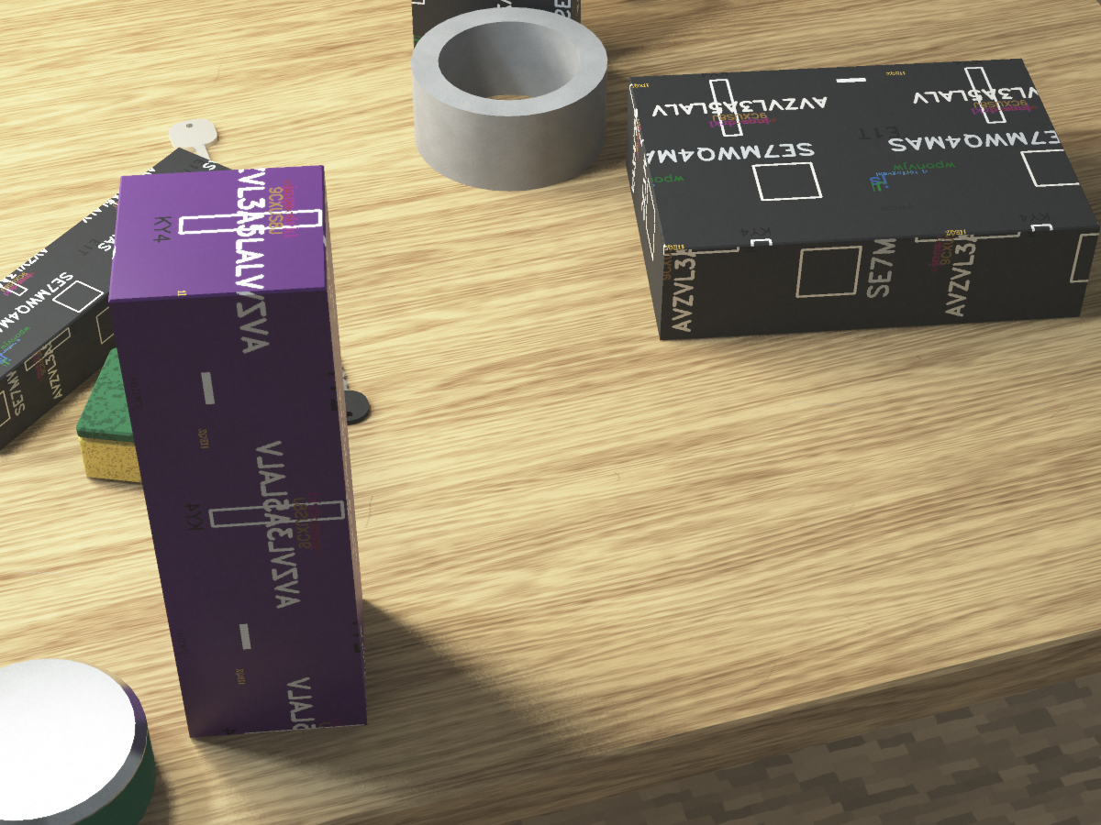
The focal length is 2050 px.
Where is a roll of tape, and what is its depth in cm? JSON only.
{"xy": [509, 128], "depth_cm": 106.2}
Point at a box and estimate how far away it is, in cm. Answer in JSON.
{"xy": [243, 442], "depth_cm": 71.5}
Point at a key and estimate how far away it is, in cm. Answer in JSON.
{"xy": [194, 136], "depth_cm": 112.1}
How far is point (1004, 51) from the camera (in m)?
1.190
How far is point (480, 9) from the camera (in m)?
1.143
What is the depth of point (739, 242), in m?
0.966
